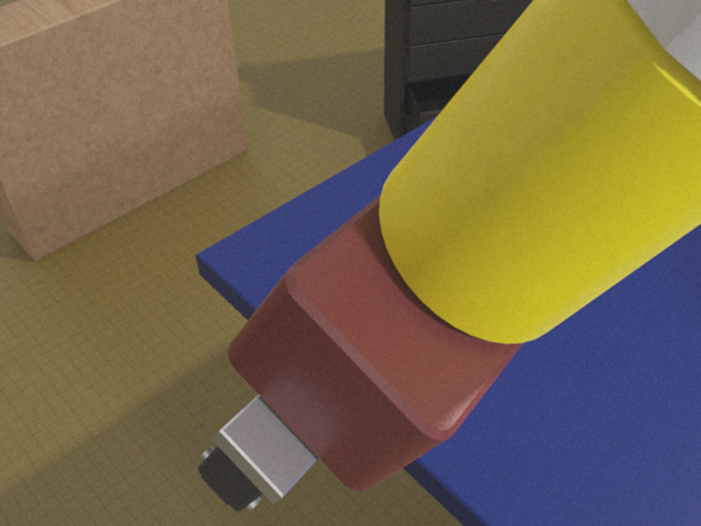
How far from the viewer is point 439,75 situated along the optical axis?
1.851 metres

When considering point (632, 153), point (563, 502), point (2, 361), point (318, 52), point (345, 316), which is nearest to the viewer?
point (632, 153)

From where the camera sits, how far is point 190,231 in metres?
1.807

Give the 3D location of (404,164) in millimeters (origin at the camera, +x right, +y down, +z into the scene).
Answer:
(11, -20, 168)

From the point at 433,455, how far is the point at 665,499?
159 mm

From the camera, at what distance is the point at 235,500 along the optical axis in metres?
0.213

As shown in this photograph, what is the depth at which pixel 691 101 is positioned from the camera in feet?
0.378

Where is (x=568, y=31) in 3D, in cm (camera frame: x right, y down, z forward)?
(3.3, -3.5, 12.5)

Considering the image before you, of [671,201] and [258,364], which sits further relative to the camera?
[258,364]

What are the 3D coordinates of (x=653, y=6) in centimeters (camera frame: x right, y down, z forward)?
(4.1, -3.5, 11.2)

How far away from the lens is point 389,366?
0.512 feet

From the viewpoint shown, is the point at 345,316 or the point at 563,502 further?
the point at 563,502

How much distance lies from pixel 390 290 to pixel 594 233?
4.5 cm

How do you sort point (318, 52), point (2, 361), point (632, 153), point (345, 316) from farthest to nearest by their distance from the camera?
point (318, 52), point (2, 361), point (345, 316), point (632, 153)

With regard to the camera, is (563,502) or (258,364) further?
(563,502)

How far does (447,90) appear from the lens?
1.942 metres

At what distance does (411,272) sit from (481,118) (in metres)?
0.036

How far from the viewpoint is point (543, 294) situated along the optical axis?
0.501 ft

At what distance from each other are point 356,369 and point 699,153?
0.071 meters

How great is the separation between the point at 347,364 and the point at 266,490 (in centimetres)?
3.8

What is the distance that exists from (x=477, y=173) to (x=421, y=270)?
0.026 m

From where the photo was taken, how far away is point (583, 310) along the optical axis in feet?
2.231

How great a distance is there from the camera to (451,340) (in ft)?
0.547
